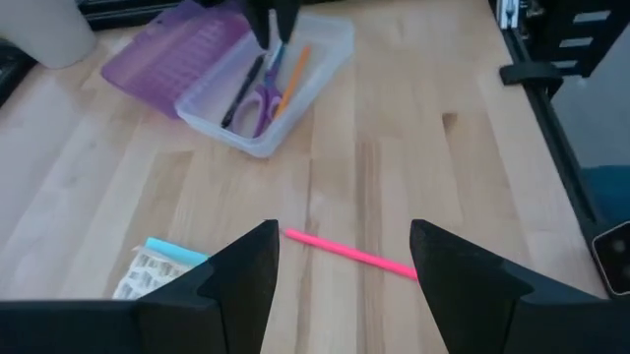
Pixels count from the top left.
[request] Tell me the distance from the camera to the spot at pixel (466, 153). Don't use digits.
[reply] thirty-one centimetres
[request] how far between the spot at pixel (480, 143) and the spot at pixel (316, 181)
Don't use digits.
[reply] seventeen centimetres
[request] Is the spot at pixel (363, 161) at a shallower depth than the spot at pixel (47, 124)?
[reply] yes
[request] I'm checking: the spot at pixel (176, 53) further than 78 centimetres from the camera?
[reply] no
[request] Give me the range from the camera to the spot at pixel (480, 143). Don't use digits.
[reply] thirty-two centimetres
